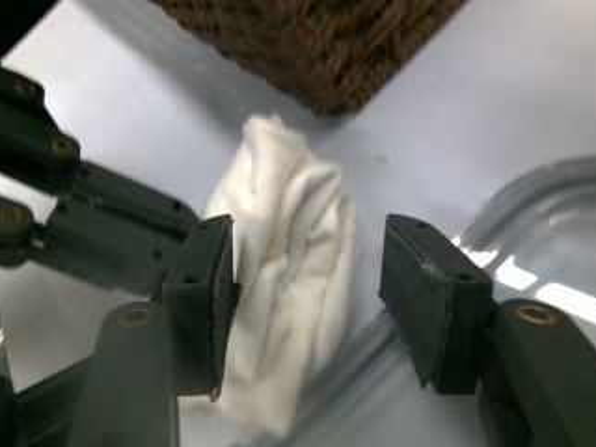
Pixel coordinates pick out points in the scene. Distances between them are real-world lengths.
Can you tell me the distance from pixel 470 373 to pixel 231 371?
48 mm

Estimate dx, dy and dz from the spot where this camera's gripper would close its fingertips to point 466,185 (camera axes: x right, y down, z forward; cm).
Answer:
(4.7, -2.0, 0.9)

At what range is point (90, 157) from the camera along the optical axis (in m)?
0.22

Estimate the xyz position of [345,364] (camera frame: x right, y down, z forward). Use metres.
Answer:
(0.013, 0.039, 0.112)

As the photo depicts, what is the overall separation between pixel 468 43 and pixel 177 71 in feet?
0.49

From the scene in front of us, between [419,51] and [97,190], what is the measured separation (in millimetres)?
122

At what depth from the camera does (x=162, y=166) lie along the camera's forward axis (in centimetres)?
19.0

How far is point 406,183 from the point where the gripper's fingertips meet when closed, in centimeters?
4.3

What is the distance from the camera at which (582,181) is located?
0.350 ft

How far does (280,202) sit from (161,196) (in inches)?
1.70

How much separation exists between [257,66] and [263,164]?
0.09 m

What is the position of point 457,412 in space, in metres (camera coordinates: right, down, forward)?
(0.037, 0.045, 0.098)

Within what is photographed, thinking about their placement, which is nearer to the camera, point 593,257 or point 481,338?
point 481,338

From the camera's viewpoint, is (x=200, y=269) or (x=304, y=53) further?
(x=304, y=53)

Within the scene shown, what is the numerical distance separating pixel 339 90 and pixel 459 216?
0.06 metres

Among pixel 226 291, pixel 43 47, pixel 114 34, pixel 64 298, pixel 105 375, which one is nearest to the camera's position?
pixel 105 375

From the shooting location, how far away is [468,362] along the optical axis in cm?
7.2

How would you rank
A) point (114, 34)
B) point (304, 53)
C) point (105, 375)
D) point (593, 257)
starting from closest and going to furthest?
point (105, 375), point (593, 257), point (304, 53), point (114, 34)

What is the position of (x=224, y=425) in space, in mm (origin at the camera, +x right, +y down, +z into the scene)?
(-22, 61, 121)

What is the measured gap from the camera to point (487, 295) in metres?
0.07

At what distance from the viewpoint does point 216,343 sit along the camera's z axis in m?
0.07

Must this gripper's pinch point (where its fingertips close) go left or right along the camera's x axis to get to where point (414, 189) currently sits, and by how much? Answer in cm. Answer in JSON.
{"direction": "right", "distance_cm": 3.4}

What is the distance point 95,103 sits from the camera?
247mm

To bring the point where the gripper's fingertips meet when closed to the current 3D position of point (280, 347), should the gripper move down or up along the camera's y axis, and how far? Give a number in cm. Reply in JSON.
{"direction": "down", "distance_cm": 2.0}

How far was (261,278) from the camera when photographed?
3.60 inches

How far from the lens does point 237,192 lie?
94 mm
